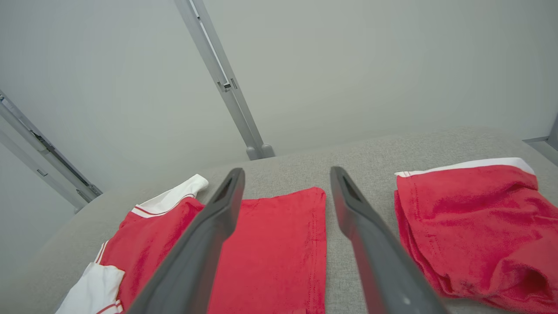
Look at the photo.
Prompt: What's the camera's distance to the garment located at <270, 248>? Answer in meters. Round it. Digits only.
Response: 0.29

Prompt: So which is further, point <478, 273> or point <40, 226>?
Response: point <40, 226>

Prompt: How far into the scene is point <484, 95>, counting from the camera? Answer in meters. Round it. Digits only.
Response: 0.60

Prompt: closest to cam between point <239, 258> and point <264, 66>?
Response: point <239, 258>

